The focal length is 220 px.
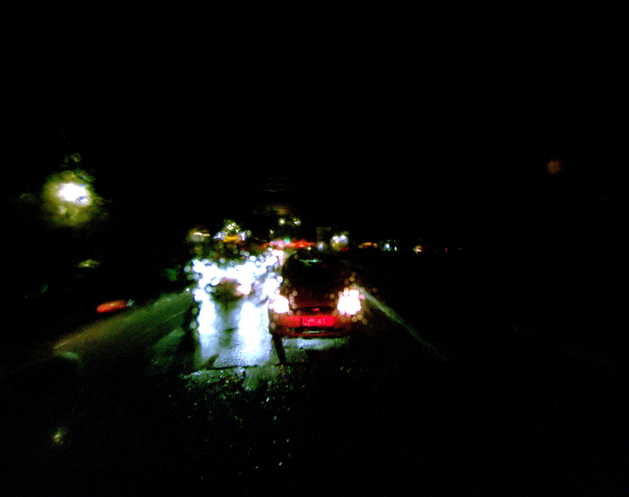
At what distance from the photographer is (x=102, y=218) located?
12532 mm

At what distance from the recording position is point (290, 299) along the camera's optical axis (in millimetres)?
3810

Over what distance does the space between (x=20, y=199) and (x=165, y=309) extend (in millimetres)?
11486

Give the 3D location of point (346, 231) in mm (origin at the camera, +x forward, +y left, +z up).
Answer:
(62191, -8784, 5491)

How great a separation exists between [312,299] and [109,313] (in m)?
2.62

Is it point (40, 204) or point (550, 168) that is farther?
point (40, 204)

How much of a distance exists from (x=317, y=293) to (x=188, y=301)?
2436mm

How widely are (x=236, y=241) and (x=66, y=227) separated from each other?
9861mm

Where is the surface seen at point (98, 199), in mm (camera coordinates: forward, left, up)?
(12310, 12088, 2875)

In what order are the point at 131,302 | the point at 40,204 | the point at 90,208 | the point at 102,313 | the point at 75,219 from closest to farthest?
1. the point at 102,313
2. the point at 131,302
3. the point at 40,204
4. the point at 75,219
5. the point at 90,208

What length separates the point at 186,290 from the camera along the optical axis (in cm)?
432

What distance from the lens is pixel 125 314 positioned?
2.77 metres

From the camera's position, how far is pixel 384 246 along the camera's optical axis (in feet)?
208

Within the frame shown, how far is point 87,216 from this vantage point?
11.7 m

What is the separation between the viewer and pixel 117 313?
2.56 meters

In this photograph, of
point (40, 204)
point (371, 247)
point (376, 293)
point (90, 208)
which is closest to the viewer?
point (376, 293)

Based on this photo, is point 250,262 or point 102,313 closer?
point 102,313

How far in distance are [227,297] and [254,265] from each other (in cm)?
187

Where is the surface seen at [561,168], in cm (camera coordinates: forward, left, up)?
(270, -300, 101)

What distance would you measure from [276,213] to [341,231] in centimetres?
4228

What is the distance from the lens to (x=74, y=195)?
433 inches

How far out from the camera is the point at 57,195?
33.8ft

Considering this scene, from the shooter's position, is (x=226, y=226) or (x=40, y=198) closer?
(x=40, y=198)
